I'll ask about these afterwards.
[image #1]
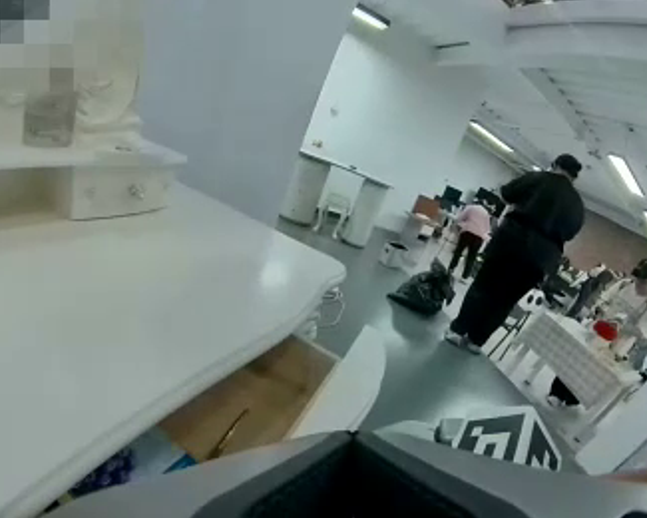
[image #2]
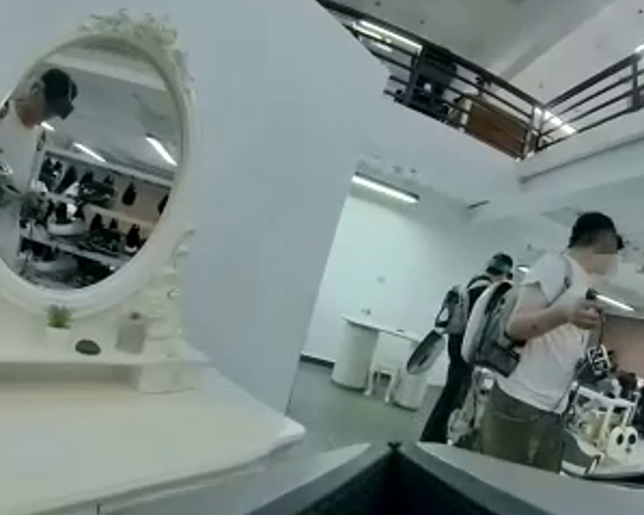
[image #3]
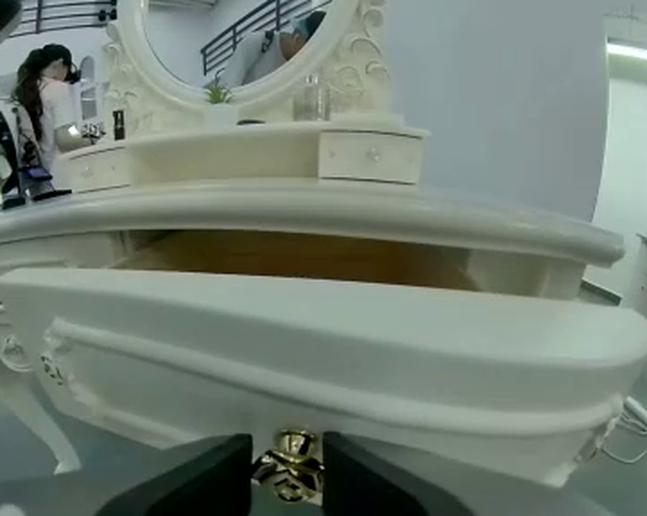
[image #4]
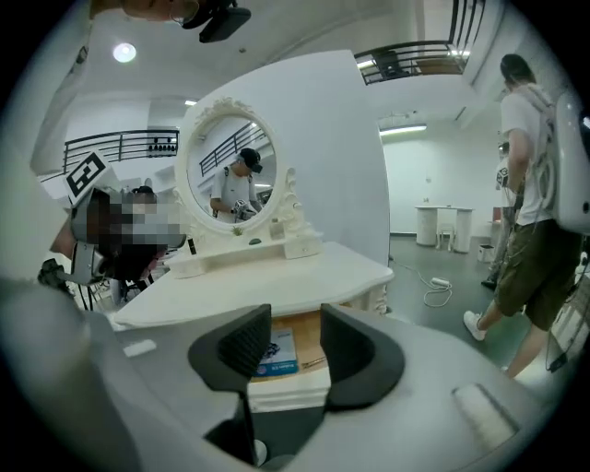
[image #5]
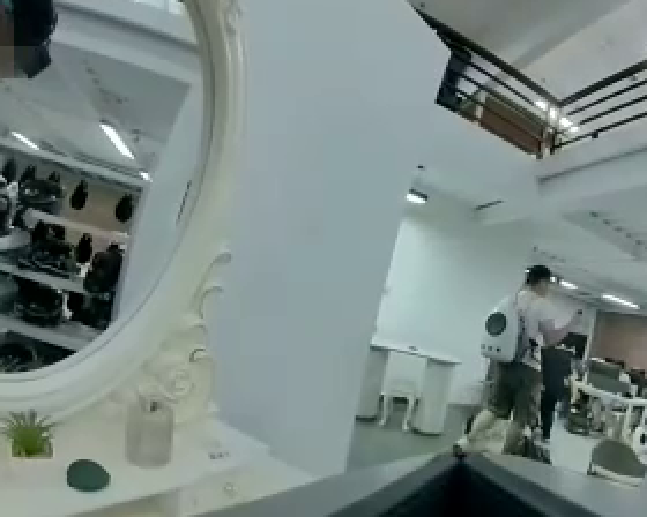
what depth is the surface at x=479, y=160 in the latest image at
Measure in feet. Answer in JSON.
{"value_ft": 9.3}

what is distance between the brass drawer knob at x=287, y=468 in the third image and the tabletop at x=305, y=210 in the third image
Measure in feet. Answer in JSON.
{"value_ft": 0.5}

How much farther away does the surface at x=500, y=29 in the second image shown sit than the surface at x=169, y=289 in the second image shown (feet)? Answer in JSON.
{"value_ft": 9.7}

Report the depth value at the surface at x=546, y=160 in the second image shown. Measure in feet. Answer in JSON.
{"value_ft": 8.2}

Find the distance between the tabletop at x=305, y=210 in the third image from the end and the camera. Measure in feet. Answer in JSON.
{"value_ft": 0.6}

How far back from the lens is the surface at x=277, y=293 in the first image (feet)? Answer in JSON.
{"value_ft": 1.2}

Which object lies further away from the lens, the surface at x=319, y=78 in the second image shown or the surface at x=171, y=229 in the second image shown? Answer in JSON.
{"value": "surface at x=319, y=78 in the second image shown"}

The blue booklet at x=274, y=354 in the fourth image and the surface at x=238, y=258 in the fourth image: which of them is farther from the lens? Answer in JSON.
{"value": "surface at x=238, y=258 in the fourth image"}

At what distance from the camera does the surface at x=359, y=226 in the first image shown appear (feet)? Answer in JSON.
{"value_ft": 10.4}

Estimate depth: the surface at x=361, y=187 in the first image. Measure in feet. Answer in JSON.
{"value_ft": 9.9}

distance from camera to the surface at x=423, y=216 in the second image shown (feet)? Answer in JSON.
{"value_ft": 13.0}

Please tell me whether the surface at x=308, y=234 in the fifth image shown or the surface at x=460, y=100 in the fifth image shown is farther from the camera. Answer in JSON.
{"value": "surface at x=460, y=100 in the fifth image shown"}

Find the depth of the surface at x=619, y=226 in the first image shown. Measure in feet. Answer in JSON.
{"value_ft": 11.9}

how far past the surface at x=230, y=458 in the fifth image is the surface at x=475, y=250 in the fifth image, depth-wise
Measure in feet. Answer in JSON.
{"value_ft": 10.9}

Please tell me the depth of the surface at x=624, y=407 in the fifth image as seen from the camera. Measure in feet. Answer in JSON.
{"value_ft": 12.0}

